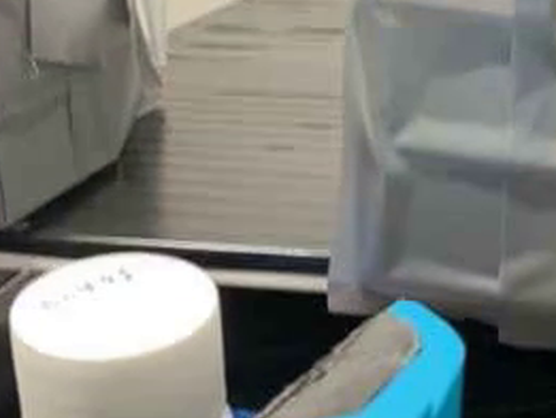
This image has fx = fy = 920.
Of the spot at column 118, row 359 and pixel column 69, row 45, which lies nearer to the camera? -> The spot at column 118, row 359
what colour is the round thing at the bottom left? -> It's white.
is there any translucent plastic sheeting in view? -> Yes, it hangs on the right side of the view.
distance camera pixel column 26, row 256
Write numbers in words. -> Three hundred five millimetres
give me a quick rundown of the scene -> A cylindrical object with faint markings on top is at the lower left, with a blue and grey piece to its right, both cut off by the bottom edge. Behind them is a dark area, then a greyish floor with a streaky grain. Grey covered material is at the upper left and see-through plastic sheeting is on the right.
